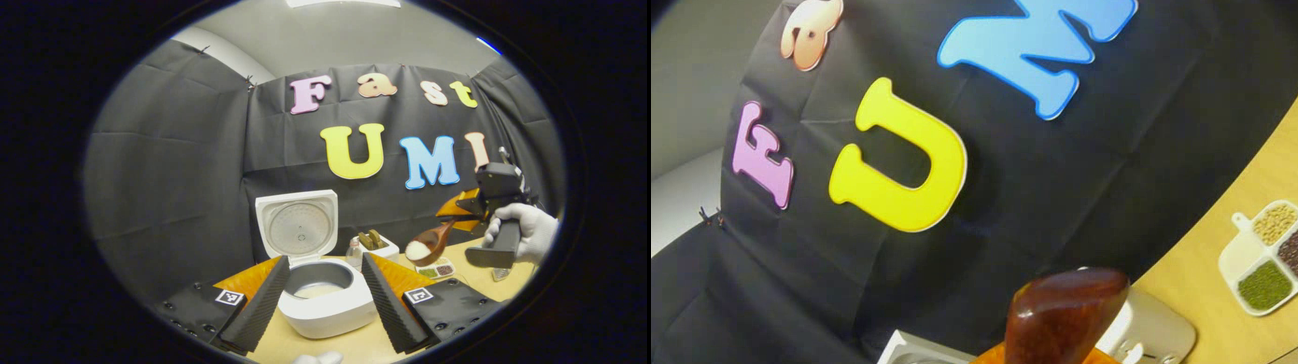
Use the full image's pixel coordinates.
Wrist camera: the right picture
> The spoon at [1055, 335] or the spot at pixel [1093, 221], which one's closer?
the spoon at [1055, 335]
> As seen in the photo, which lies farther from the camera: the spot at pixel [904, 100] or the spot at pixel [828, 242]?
the spot at pixel [828, 242]
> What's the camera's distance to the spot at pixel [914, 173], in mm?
628 mm
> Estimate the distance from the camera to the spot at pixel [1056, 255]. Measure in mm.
596 mm
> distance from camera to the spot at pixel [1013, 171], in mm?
578 mm
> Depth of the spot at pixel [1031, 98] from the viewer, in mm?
535 mm
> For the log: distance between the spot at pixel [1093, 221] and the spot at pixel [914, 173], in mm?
389 mm
